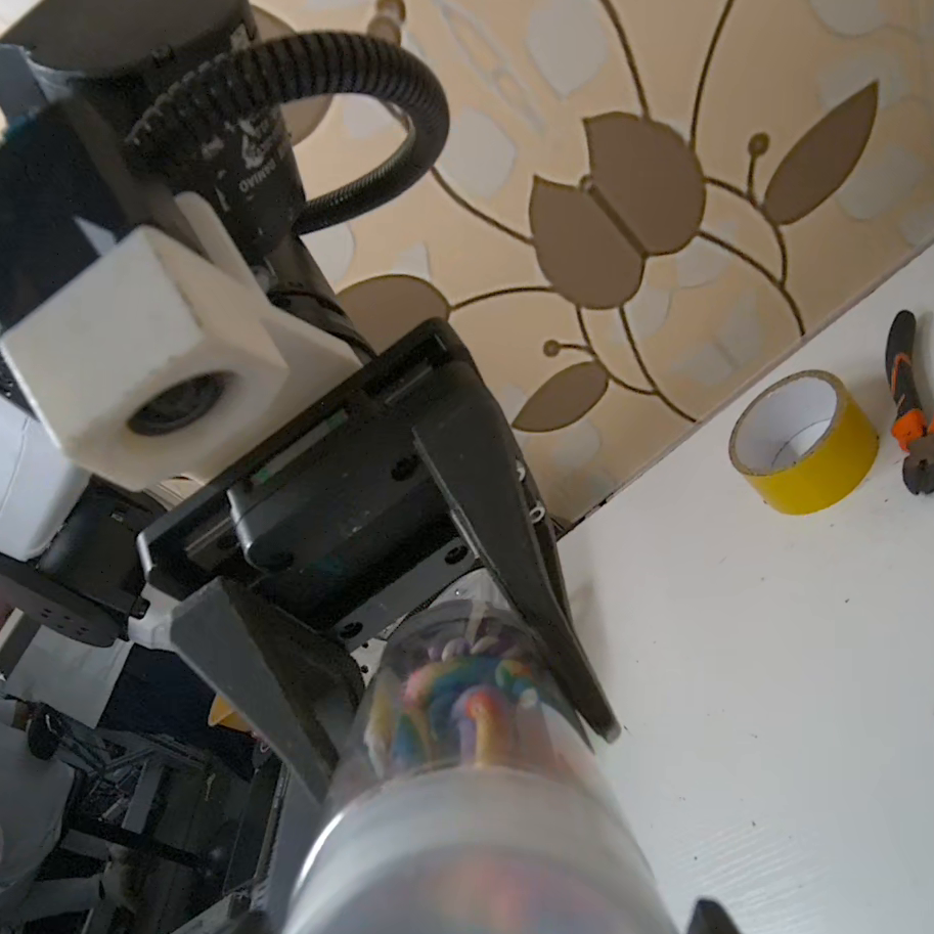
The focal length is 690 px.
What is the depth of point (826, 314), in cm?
65.3
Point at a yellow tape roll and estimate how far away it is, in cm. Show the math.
Position in the image: (780, 432)
Edge pixels: (761, 393), (847, 494)
Apparent span = √((847 - 761)² + (494 - 393)²) = 133 px
Actual span ≈ 9.9 cm
Distance = focal length × actual span / apparent span = 690 × 9.9 / 133 = 51.4 cm
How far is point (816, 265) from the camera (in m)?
0.62
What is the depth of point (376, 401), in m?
0.18
